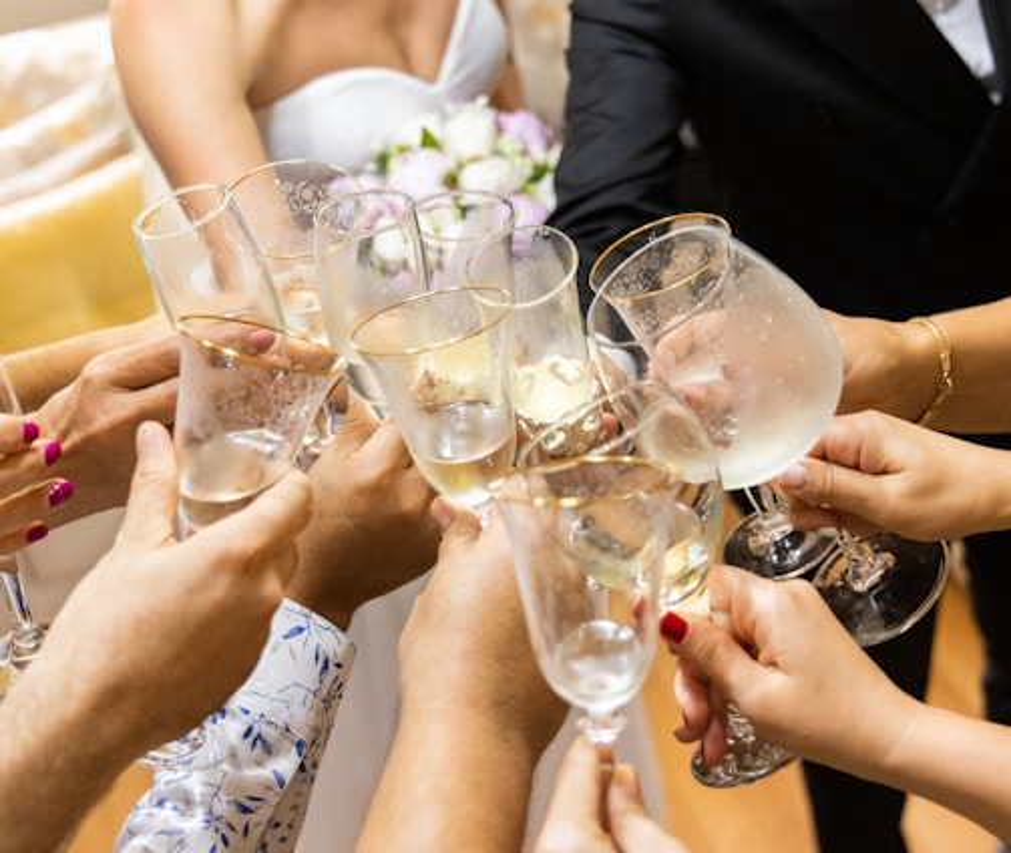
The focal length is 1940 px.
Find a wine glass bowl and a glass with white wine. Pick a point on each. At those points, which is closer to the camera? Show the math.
Wine glass bowl: at (591, 574), depth: about 66.7 cm
Glass with white wine: at (447, 385), depth: about 75.4 cm
Comparison: 66.7 < 75.4
Closer: wine glass bowl
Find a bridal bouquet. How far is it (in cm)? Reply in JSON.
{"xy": [473, 157], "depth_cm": 132.8}
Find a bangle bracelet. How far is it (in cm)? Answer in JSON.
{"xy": [945, 369], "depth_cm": 96.6}
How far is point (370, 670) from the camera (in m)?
1.068
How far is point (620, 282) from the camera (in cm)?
80.0
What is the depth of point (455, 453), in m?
0.752
